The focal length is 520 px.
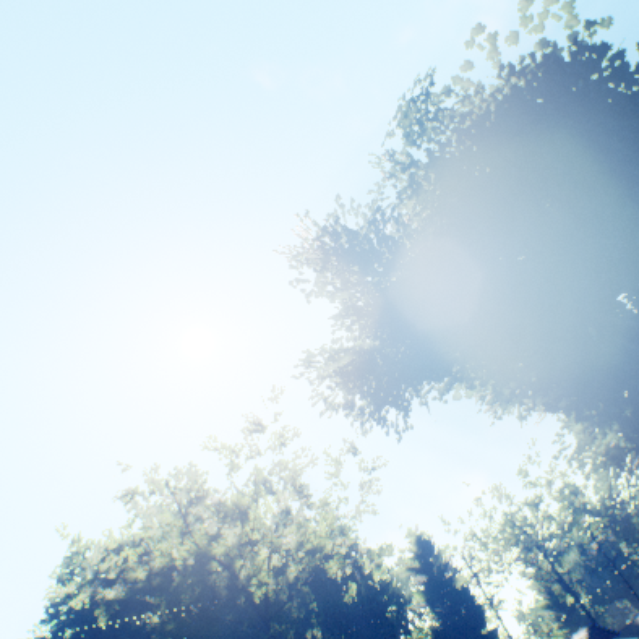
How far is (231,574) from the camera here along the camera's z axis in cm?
3066

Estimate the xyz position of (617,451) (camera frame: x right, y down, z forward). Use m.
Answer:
(17.38, 7.64, 28.57)

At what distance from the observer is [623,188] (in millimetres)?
19539

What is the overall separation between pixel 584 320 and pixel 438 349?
723cm

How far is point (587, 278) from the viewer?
18.0m

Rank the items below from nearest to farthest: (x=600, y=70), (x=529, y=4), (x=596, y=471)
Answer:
(x=600, y=70)
(x=529, y=4)
(x=596, y=471)

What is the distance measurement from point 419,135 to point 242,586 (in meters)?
26.4

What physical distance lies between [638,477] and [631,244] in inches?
663

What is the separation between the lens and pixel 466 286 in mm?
22861

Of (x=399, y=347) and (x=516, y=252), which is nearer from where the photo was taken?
(x=516, y=252)

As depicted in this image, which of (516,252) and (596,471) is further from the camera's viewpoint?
(596,471)

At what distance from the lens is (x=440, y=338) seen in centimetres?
2473

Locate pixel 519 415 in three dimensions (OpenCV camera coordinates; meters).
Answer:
(12.73, 6.01, 31.61)

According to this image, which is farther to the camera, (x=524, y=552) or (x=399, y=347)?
(x=524, y=552)

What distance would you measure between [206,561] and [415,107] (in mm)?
27831

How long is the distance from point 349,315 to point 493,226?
9.19 metres

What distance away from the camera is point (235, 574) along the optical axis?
31.2 m

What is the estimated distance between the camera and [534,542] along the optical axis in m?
69.5

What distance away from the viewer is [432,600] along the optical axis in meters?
43.9

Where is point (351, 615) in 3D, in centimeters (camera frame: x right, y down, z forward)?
(363, 3011, 5457)

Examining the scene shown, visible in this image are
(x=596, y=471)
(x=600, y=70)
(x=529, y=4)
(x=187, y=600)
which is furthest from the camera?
(x=187, y=600)

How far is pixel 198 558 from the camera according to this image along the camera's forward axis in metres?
31.2

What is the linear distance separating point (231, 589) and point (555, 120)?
28.0m
